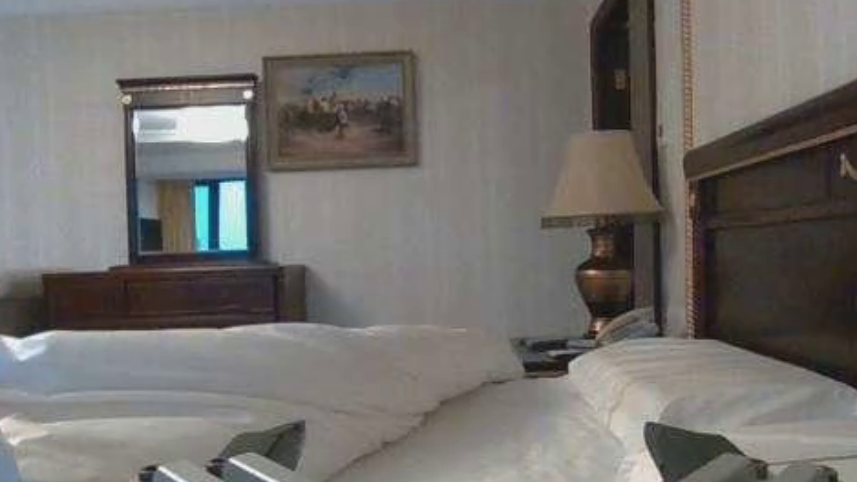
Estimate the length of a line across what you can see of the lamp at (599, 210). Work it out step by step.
Physical size ≈ 57.9 cm
Opposite edges: (570, 138), (632, 292)
Size in pixels = sqrt((632 - 570)^2 + (292 - 138)^2) = 166 px
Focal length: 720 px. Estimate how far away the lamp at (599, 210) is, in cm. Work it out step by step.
Depth = focal length * physical size / size in pixels = 720 * 57.9 / 166 = 251.1 cm
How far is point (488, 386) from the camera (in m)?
1.801
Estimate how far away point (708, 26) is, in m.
2.027
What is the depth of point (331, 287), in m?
3.813
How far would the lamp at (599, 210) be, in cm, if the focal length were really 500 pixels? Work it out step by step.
Depth = focal length * physical size / size in pixels = 500 * 57.9 / 166 = 174.4 cm
